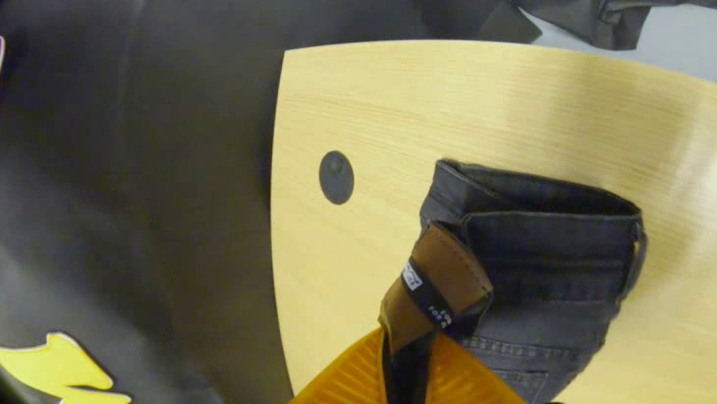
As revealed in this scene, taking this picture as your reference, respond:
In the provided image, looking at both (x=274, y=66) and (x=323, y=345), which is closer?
(x=274, y=66)

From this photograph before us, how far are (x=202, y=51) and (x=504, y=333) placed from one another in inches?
15.82

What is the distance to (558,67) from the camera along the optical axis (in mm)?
162

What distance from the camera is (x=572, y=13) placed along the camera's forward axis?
538 mm

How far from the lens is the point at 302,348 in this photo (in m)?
0.50

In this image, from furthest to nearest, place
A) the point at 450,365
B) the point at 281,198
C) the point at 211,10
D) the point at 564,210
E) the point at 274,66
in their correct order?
the point at 281,198, the point at 274,66, the point at 211,10, the point at 564,210, the point at 450,365

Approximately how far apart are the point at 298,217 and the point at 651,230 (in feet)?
1.26

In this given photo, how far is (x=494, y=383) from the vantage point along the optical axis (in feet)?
0.28

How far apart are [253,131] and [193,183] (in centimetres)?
10.7

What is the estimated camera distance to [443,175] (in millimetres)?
221

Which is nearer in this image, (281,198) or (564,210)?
(564,210)

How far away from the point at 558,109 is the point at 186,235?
41.4 cm

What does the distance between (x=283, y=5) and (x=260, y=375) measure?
2.352 ft

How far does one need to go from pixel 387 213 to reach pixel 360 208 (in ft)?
0.12

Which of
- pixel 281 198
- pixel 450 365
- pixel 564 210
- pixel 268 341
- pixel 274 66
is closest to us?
pixel 450 365

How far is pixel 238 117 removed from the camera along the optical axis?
0.36 metres

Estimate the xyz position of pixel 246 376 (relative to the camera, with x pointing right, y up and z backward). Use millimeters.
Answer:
(-238, -390, -509)

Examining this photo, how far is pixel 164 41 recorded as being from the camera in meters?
0.24

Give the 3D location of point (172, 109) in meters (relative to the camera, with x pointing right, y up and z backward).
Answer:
(-0.207, 0.111, -0.287)

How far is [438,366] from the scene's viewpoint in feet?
0.33

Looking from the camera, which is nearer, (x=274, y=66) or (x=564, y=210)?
(x=564, y=210)

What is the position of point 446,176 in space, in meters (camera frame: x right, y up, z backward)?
(0.063, 0.021, -0.219)

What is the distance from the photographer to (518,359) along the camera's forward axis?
6.30 inches
